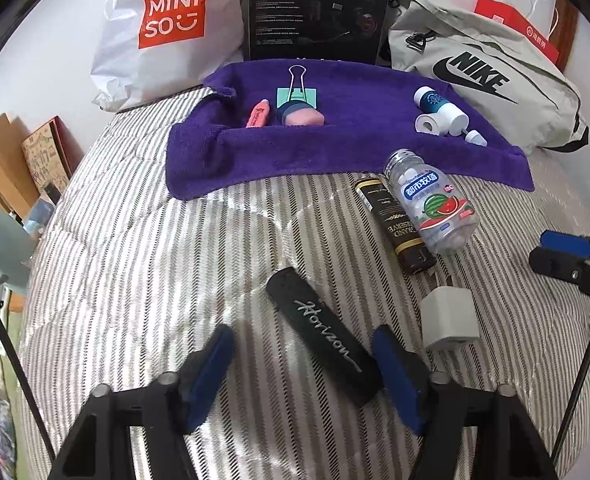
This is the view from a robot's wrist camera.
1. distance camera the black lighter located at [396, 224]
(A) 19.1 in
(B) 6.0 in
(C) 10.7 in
(B)
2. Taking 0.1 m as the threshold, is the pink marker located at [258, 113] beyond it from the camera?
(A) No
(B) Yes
(B)
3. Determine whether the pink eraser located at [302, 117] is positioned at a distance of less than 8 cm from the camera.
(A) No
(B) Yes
(A)
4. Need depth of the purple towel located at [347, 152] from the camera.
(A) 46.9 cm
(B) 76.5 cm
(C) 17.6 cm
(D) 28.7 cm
(C)
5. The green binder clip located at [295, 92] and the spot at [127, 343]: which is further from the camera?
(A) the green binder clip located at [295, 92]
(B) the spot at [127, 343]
(A)
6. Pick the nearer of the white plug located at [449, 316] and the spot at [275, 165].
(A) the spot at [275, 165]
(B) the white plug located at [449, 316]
(B)
